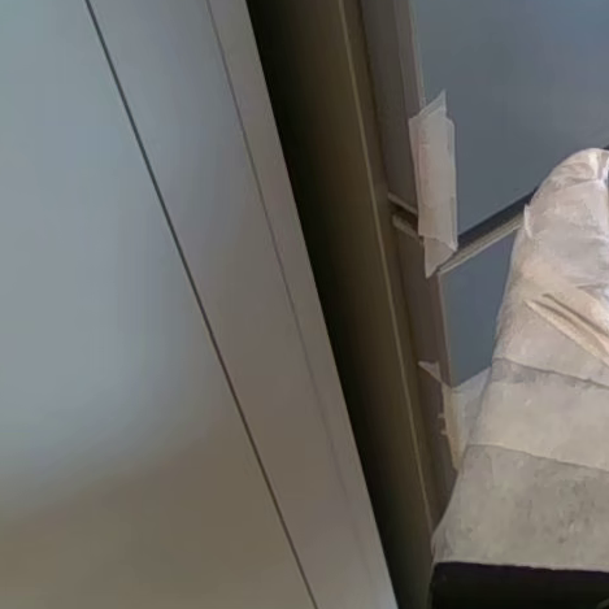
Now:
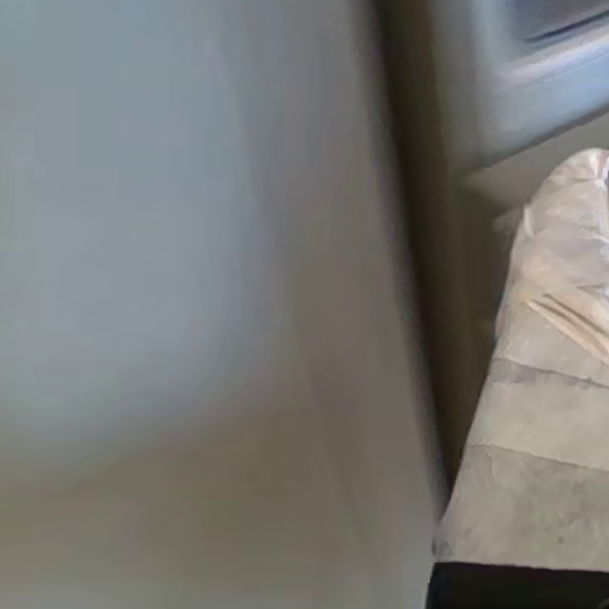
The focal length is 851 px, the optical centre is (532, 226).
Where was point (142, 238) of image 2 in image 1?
[38, 289]
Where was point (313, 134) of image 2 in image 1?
[226, 166]
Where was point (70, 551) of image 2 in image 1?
out of view
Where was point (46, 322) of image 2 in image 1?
out of view
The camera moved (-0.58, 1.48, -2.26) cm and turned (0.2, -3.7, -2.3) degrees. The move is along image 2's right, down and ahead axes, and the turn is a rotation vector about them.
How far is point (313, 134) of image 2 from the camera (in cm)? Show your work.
Same point in image 1: (226, 166)
Lens distortion: small
With the camera's turn undone = (226, 166) rotated by (-0.2, 3.7, 2.3) degrees = (289, 159)
Parallax in y = 159 - 134 = 25 px
Pixels from centre = 159 - 226 = -67 px
Depth = (focal length * move down - pixels from centre * move ahead) / parallax = (851 * 1.48 - (-67) * (-2.26)) / 25 = (1259.48 - 151.42) / 25 = 1108.06 / 25 = 44.3 cm
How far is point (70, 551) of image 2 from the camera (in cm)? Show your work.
Same point in image 1: out of view, so can't triangulate
Estimated depth ~ 47.2 cm
